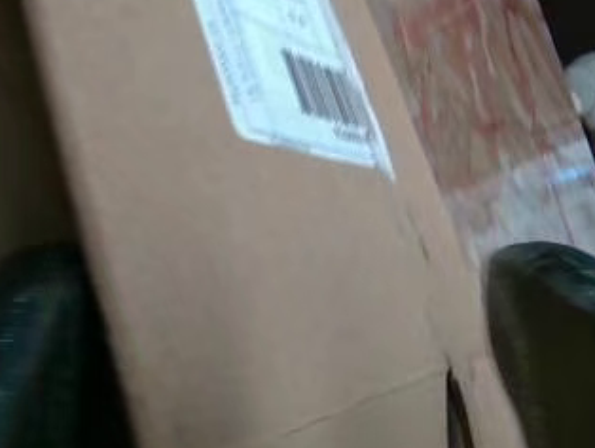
Q: What's the front-to-back distance from the spot at pixel 421,243 to the spot at pixel 482,33, relative to the camera, in meters? Answer in JSON.
A: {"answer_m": 0.220}
Q: Work out how far the spot at pixel 385,57 is from the spot at pixel 442,76. (Unit: meters) Answer in JSON.
A: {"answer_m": 0.071}
Q: How far away does the spot at pixel 201,63 sit from the point where this was shot, in meters? Answer in JSON.
A: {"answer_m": 0.127}
Q: Compared with the spot at pixel 385,57, is the spot at pixel 279,23 farther from the camera? Answer in JSON.
A: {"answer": false}
Q: How far off is the spot at pixel 442,76 from whoever took this picture, in meters? Answer in JSON.
A: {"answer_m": 0.300}
Q: How far does the spot at pixel 188,401 lie from the point of view of this shot, in meters? Answer in JSON.
A: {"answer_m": 0.087}
